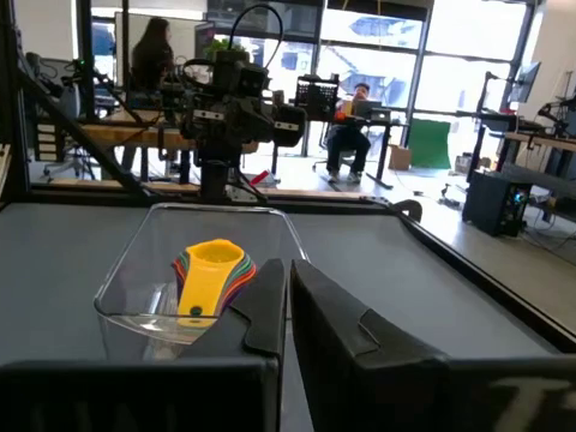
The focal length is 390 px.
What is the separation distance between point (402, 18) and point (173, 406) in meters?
4.935

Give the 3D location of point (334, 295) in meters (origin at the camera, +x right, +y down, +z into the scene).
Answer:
(0.009, 0.017, 0.083)

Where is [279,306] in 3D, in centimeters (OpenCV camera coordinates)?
(-0.2, 1.8, 7.8)

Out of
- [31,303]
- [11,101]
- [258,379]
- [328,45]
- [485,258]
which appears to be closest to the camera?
[258,379]

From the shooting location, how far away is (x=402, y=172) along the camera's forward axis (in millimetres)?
4496

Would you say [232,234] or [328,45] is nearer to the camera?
[232,234]

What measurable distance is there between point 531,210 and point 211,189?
3918mm

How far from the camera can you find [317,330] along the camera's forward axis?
80mm

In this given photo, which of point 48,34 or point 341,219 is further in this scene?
point 48,34

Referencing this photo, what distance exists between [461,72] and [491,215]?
1.830 metres

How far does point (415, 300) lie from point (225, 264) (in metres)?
0.275

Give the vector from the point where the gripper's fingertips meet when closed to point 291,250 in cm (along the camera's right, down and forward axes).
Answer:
(0.0, 1.7, 31.0)

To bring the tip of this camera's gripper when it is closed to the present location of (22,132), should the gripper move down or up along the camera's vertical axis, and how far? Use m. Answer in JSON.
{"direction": "up", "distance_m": 0.168}

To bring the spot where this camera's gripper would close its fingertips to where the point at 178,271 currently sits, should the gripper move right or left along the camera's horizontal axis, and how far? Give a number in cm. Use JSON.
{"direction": "left", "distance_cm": 11.2}

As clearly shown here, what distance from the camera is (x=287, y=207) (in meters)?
0.813

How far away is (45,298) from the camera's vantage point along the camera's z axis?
1.344 ft

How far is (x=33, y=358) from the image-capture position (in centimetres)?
32.7

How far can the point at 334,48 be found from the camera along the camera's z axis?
14.067ft

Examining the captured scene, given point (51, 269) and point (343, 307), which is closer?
point (343, 307)

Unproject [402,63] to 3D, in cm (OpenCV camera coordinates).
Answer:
(124.9, -168.0, 441.9)

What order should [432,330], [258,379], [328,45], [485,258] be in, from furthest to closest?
[328,45]
[485,258]
[432,330]
[258,379]

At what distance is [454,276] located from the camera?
1.993ft

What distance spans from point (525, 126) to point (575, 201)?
0.759 m

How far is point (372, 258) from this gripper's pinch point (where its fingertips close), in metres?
0.541

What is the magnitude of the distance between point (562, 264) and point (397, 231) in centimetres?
304.1

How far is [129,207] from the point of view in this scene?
730 mm

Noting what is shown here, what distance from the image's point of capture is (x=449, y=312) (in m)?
0.505
